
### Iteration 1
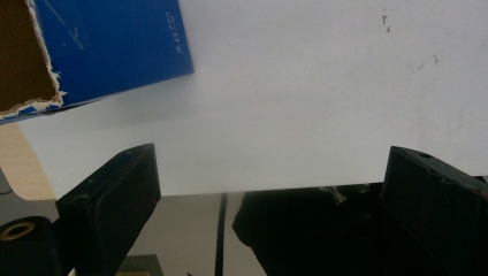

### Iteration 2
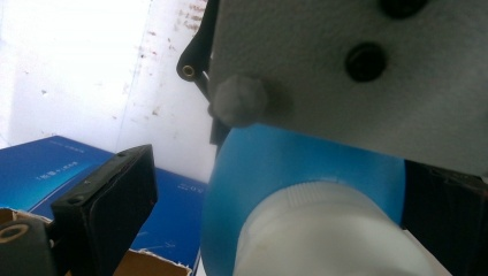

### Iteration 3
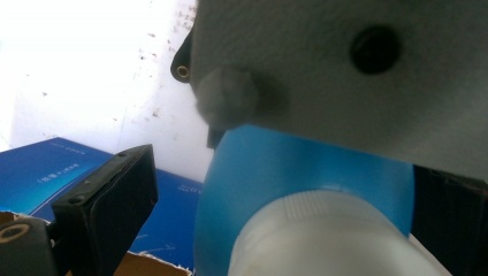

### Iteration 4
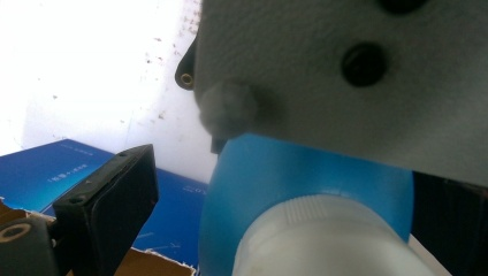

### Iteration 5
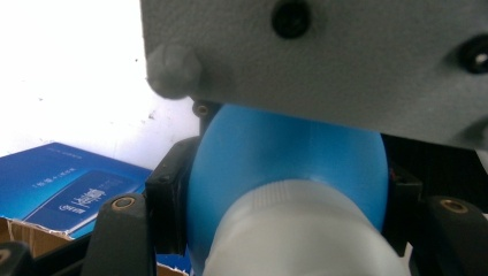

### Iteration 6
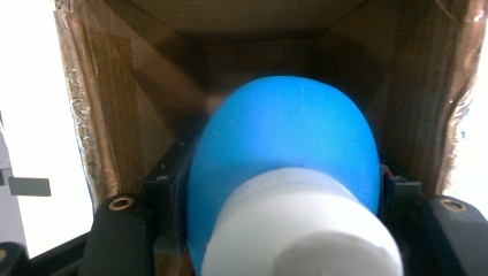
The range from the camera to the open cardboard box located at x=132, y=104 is 8.7 cm.
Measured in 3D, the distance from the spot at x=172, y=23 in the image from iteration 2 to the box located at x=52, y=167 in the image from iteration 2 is 22.1 cm.
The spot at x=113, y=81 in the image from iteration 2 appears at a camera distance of 33.7 cm.
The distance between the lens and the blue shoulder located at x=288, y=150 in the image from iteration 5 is 6.5 cm.
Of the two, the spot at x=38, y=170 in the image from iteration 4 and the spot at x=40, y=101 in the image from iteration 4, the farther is the spot at x=40, y=101 in the image from iteration 4.
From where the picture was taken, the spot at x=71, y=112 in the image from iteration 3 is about 35.0 cm away.
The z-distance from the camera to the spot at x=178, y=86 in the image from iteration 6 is 14.0 cm.
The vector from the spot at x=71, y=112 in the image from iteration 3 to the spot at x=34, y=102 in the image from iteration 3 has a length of 5.3 cm.
